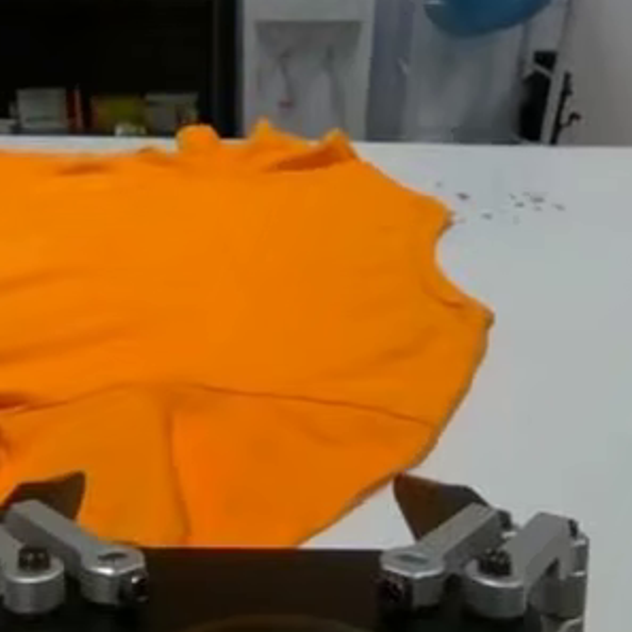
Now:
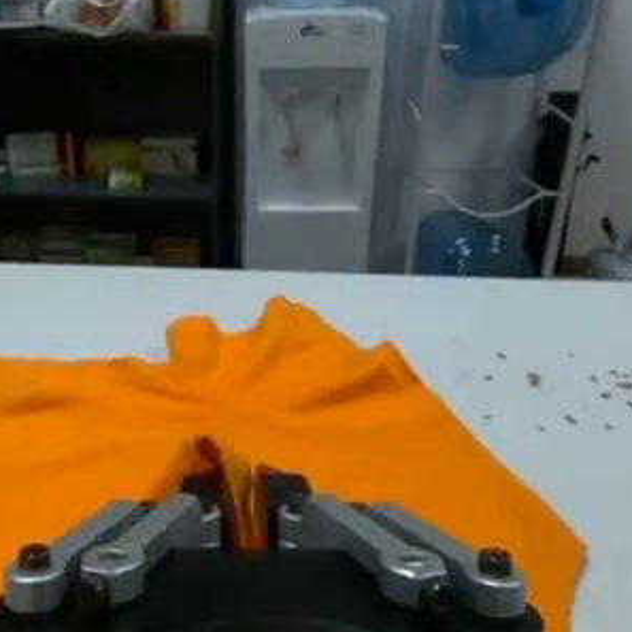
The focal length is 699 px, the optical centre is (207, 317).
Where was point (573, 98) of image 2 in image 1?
[553, 55]
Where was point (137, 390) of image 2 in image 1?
[134, 201]
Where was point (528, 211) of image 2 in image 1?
hidden
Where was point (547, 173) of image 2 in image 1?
[530, 127]
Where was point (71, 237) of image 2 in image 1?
hidden
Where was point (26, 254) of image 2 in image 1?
hidden
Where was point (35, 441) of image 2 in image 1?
[51, 226]
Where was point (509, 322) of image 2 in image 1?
[448, 169]
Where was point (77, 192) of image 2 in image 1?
hidden
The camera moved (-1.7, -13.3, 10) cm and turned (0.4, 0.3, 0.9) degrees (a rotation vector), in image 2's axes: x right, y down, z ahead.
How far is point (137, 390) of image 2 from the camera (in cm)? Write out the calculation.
Same point in image 1: (134, 201)
Lens distortion: small
Corrected for the turn = (134, 201) rotated by (-0.4, -0.3, -0.9) degrees = (129, 207)
Parallax in y = 207 - 390 = -183 px
Pixels from centre = 207 - 317 = -110 px
Depth = (focal length · move down - pixels from centre · move ahead) / parallax = (699 · (-13.3) - (-110) · 10) / (-183) = (-9296.7 - (-1100)) / (-183) = -8196.7 / (-183) = 44.8 cm
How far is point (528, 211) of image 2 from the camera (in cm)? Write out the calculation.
Same point in image 1: hidden, so can't triangulate
Estimated depth ≈ 172.4 cm
